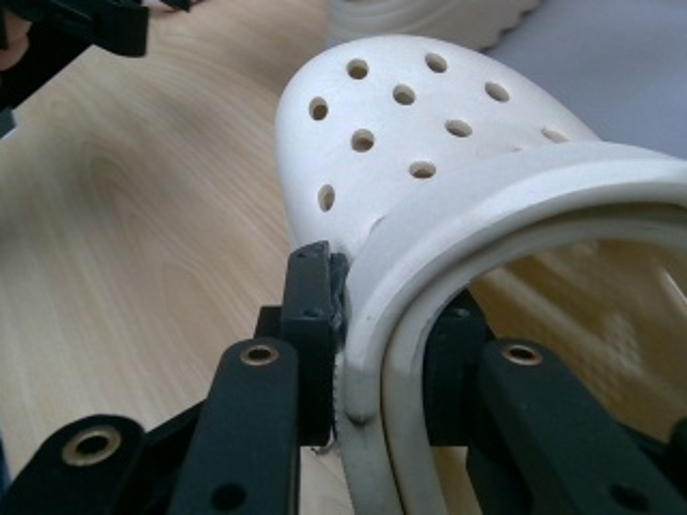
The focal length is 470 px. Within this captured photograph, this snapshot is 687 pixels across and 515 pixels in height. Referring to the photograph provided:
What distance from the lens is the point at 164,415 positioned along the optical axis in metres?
0.219

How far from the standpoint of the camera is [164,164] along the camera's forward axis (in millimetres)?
318

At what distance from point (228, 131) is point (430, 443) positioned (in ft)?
0.898

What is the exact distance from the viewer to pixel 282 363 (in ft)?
0.226

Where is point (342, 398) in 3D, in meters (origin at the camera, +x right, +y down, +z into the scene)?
(0.000, 0.024, 0.081)

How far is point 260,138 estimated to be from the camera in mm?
297

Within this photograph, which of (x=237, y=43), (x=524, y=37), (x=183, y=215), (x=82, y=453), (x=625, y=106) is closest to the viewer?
(x=82, y=453)

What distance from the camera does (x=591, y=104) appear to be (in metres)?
0.214

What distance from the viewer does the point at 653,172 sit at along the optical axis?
0.236 ft

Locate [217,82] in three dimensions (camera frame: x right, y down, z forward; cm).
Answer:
(-9.5, -13.2, 34.6)

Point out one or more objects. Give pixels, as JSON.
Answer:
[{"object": "cream perforated clog", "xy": [408, 129]}]

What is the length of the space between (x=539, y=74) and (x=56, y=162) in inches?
14.12

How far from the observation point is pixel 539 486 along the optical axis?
53 mm

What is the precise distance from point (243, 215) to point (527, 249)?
0.210 m

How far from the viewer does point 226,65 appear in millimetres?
354

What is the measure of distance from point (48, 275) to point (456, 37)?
0.289 meters

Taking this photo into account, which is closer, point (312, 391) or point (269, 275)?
point (312, 391)

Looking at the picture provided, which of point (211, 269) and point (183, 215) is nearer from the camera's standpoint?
point (211, 269)
